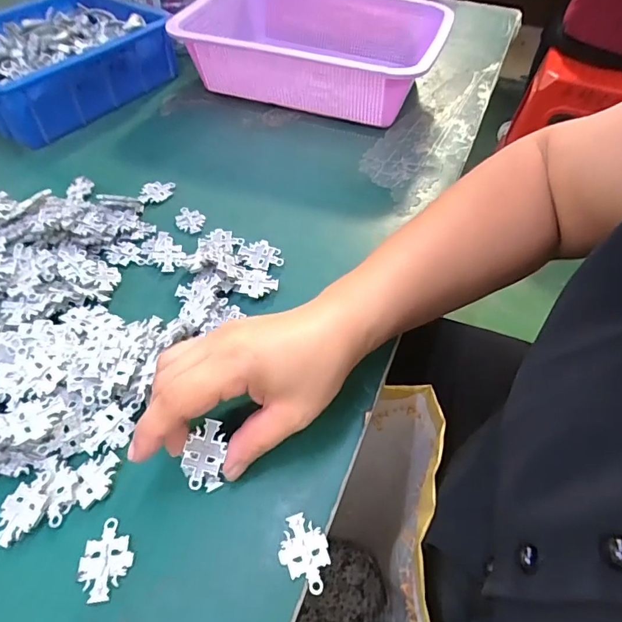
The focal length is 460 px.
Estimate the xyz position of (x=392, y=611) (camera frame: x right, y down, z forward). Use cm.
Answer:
(11.5, 42.2, 65.7)

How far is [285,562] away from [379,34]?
0.630m

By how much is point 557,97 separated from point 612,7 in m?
0.233

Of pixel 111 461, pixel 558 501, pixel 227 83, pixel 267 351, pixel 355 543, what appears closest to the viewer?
pixel 558 501

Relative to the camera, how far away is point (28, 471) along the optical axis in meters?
0.272

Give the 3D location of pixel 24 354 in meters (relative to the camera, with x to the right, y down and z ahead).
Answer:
(-0.176, 0.026, 0.288)

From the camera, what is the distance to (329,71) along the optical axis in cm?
45.4

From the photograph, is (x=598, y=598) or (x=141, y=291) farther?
(x=141, y=291)

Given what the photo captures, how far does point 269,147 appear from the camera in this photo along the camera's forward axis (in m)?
0.502

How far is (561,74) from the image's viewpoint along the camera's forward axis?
1.248 meters

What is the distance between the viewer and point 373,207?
44.5 cm

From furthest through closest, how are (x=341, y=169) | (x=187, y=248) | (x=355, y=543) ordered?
(x=355, y=543) → (x=341, y=169) → (x=187, y=248)

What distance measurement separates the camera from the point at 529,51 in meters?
2.018

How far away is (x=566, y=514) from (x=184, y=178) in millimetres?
422

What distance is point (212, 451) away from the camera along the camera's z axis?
268 millimetres

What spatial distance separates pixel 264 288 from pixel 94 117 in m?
0.333

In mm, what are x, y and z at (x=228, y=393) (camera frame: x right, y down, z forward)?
(-42, 41, 235)

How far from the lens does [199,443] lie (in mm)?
268

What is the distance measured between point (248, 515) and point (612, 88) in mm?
1502

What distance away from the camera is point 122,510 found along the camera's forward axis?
0.262 meters

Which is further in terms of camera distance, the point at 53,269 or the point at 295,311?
the point at 53,269

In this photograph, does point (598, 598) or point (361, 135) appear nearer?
point (598, 598)

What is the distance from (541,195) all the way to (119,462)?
1.038ft
